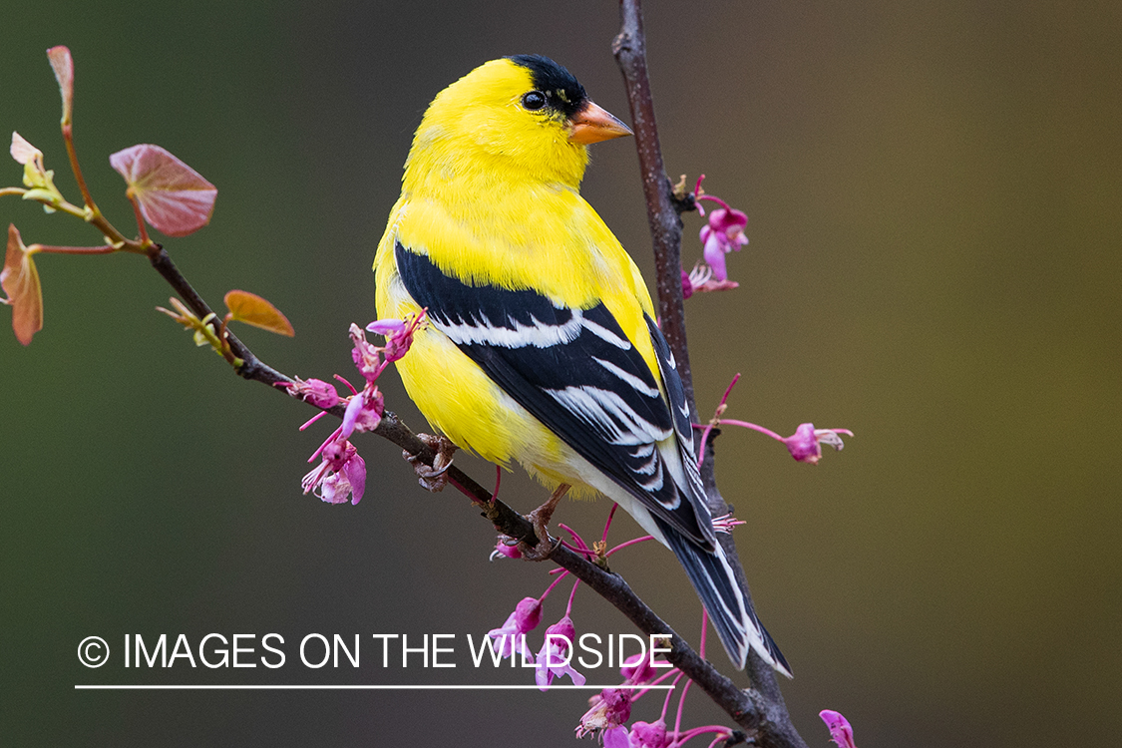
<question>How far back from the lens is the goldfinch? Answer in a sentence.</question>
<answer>Relative to the camera, the goldfinch sits at a depth of 10.5 inches.</answer>
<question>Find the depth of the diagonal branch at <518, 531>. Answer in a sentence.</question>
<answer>Seen from the camera, the diagonal branch at <518, 531> lies at a depth of 9.0 inches.</answer>
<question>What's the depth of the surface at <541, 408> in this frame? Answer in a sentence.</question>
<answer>The distance between the camera and the surface at <541, 408> comes out to 10.0 inches.</answer>
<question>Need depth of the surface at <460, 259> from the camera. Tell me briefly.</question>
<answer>The depth at the surface at <460, 259> is 10.7 inches.</answer>
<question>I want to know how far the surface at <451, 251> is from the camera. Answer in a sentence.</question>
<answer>The distance between the camera and the surface at <451, 251> comes out to 10.8 inches.</answer>
